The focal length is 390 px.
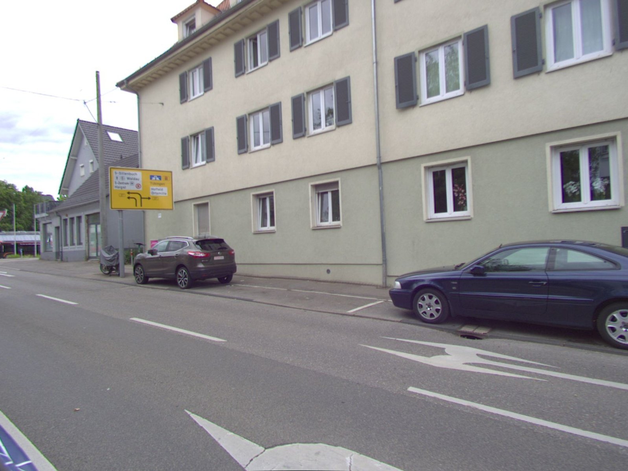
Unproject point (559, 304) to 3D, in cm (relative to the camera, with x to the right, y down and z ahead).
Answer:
(348, 95, 568)

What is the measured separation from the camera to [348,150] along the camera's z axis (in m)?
11.8

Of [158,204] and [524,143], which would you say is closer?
[524,143]

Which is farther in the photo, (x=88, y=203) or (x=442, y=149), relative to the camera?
(x=88, y=203)

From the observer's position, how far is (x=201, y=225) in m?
16.9

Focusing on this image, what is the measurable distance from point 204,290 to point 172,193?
23.5ft

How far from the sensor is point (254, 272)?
14.6 metres

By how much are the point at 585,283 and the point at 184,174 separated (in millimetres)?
15490

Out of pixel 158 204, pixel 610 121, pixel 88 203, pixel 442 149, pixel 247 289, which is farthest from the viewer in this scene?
pixel 88 203

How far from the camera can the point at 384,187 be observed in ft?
36.4

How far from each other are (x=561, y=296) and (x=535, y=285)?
1.15ft

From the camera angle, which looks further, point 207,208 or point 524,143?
point 207,208

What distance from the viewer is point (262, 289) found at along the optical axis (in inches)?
434

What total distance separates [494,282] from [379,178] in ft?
17.7

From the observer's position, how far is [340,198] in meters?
12.0

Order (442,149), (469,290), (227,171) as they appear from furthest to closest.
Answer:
(227,171) > (442,149) > (469,290)

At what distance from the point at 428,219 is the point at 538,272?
4.59 metres

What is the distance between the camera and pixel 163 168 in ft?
60.6

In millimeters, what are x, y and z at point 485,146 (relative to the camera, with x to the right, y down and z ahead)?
(4050, -2033, 9381)

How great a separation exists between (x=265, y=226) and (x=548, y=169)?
9072 mm

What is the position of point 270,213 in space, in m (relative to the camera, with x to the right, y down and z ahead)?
(-1.92, -0.91, 17.02)

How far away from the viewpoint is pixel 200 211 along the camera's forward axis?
55.4ft

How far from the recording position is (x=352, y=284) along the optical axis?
1143 centimetres
